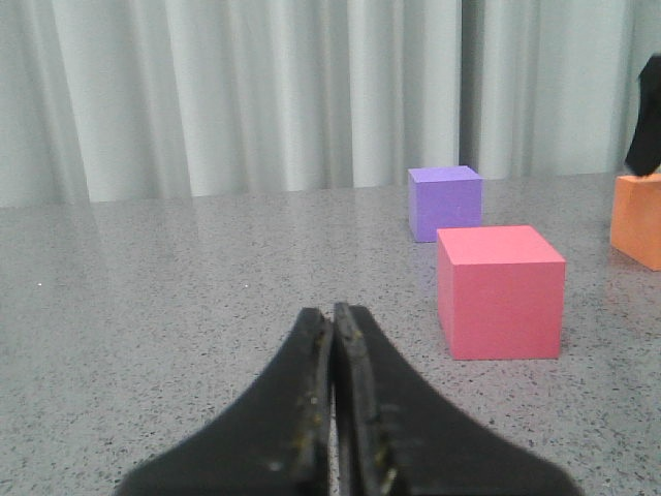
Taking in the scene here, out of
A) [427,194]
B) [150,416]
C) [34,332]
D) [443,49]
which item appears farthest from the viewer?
[443,49]

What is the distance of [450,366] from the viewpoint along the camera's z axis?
29.0 centimetres

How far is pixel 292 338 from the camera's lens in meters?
0.104

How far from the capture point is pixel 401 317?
0.347 m

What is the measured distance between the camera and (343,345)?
0.104 meters

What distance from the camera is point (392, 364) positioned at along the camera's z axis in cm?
9.0

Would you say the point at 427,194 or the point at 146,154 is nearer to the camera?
the point at 427,194

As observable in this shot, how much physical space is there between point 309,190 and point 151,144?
240 mm

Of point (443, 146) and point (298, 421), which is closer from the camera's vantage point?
point (298, 421)

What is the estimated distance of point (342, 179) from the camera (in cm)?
74.6

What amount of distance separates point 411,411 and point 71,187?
2.536 feet

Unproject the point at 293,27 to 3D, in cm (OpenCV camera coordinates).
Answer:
(-4.9, -25.6, 65.9)

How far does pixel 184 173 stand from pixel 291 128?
0.174 metres

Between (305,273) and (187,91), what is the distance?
370mm

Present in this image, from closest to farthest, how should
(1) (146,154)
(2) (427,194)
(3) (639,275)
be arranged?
1. (3) (639,275)
2. (2) (427,194)
3. (1) (146,154)

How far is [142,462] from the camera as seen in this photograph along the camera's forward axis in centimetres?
23.5

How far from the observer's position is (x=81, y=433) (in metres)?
0.257

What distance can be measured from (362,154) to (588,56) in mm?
321

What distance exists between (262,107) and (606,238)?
46.2cm

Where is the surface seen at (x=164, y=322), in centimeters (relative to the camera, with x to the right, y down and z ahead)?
(-11.9, 7.0, 36.2)

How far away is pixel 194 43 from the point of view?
2.189 feet

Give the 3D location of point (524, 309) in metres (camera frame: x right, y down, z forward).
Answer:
(0.107, 0.047, 0.283)

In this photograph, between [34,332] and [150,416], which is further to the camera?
[34,332]
